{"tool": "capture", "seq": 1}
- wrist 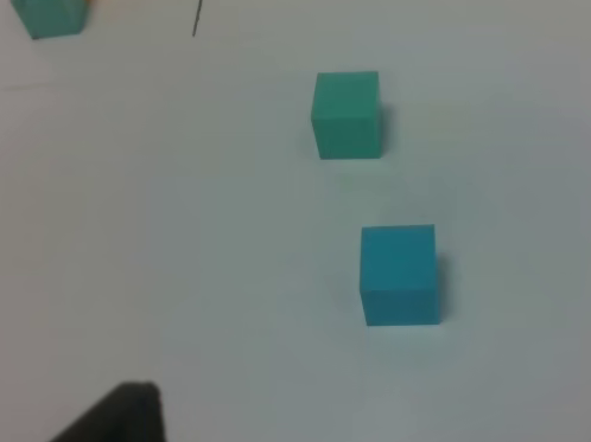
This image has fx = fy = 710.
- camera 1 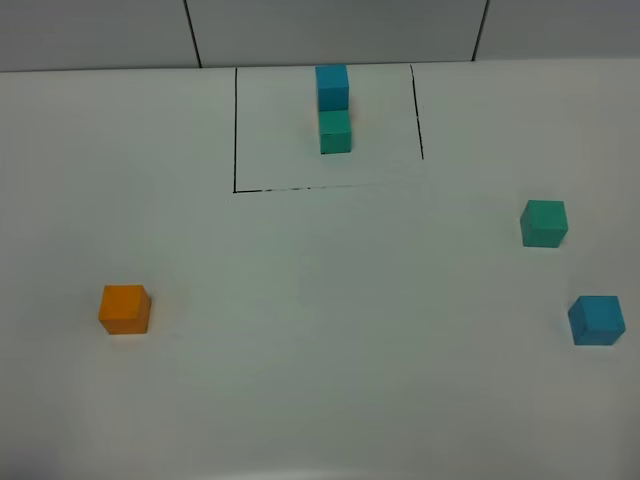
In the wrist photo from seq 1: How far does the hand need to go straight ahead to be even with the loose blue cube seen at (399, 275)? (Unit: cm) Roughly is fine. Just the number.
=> 22
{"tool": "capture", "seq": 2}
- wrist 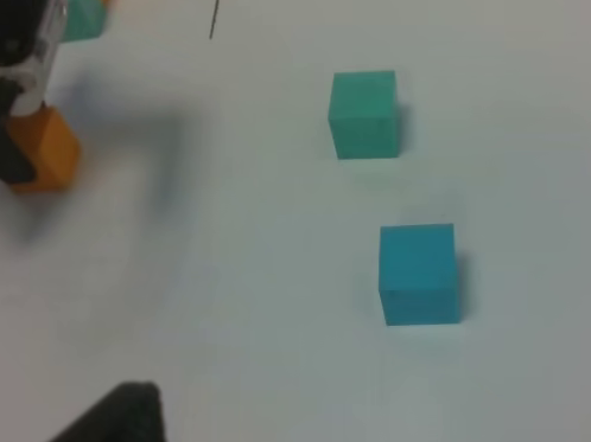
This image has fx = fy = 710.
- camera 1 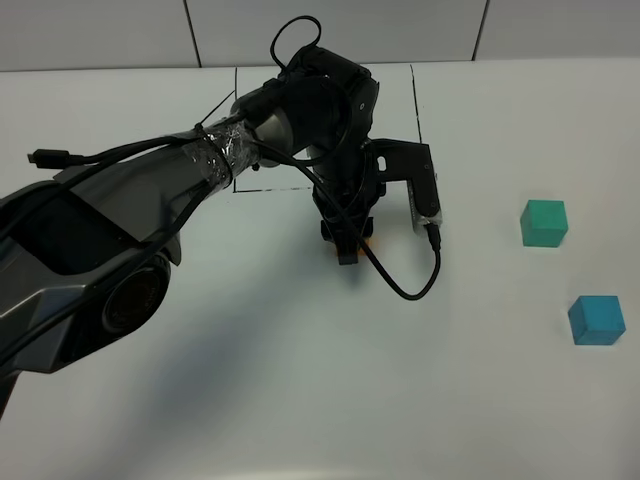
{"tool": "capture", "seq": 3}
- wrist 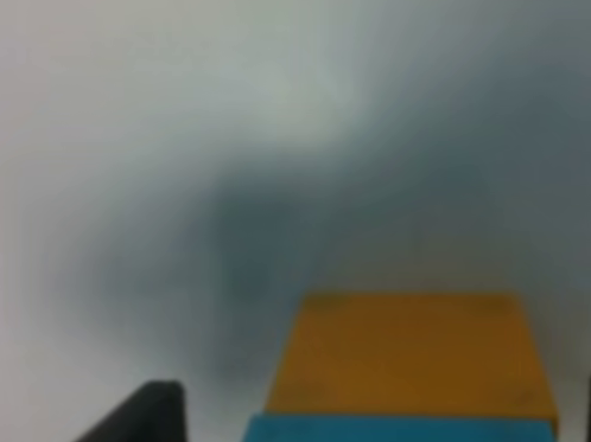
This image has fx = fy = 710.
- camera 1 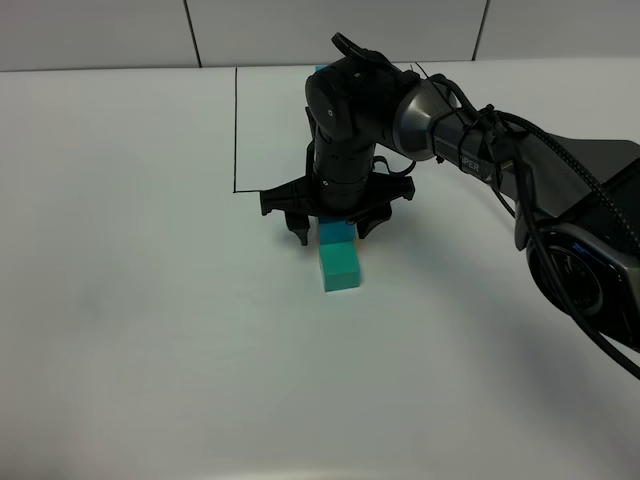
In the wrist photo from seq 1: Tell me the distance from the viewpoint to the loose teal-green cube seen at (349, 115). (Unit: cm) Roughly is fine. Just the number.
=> 42
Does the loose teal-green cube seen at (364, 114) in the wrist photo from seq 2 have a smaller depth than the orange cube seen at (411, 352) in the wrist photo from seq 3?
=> No.
